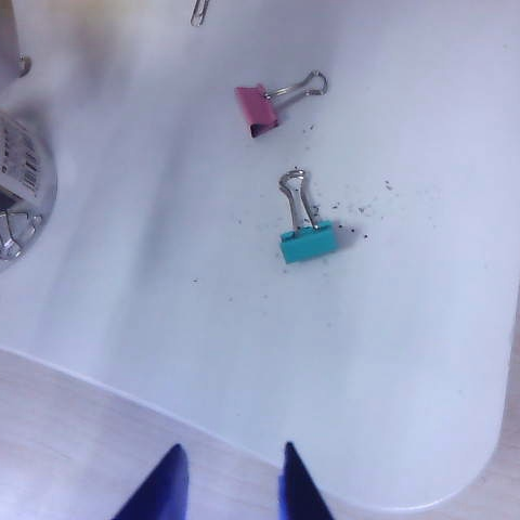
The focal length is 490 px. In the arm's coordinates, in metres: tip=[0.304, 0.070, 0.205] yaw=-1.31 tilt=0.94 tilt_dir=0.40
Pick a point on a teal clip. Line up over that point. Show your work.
Teal clip: at (312, 241)
Going straight down, the gripper lands at: (322, 452)
Offset right in the picture ≈ 0.000 m
Offset up in the picture ≈ 0.091 m
Picture right, in the arm's axes = (cos(yaw), sin(yaw)) = (cos(-1.31), sin(-1.31)) = (0.258, -0.966)
Picture up, in the arm's axes = (-sin(yaw), cos(yaw)) = (0.966, 0.258)
Move = offset right × picture right + offset up × picture up = 0.000 × (0.258, -0.966) + 0.091 × (0.966, 0.258) = (0.088, 0.023) m
Target = tip + move = (0.304, 0.070) + (0.088, 0.023) = (0.392, 0.093) m
Length of the move = √(0.088² + 0.023²) = 0.091 m
Lined up already (within 0.02 m)? 0.091 ≥ 0.02, so no
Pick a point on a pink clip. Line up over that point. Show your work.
Pink clip: at (254, 100)
Going straight down, the gripper lands at: (322, 452)
Offset right in the picture ≈ -0.031 m
Offset up in the picture ≈ 0.174 m
Picture right, in the arm's axes = (cos(yaw), sin(yaw)) = (cos(-1.31), sin(-1.31)) = (0.258, -0.966)
Picture up, in the arm's axes = (-sin(yaw), cos(yaw)) = (0.966, 0.258)
Move = offset right × picture right + offset up × picture up = -0.031 × (0.258, -0.966) + 0.174 × (0.966, 0.258) = (0.160, 0.075) m
Target = tip + move = (0.304, 0.070) + (0.160, 0.075) = (0.464, 0.145) m
Length of the move = √(0.160² + 0.075²) = 0.177 m
Lined up already (within 0.02 m)? 0.177 ≥ 0.02, so no
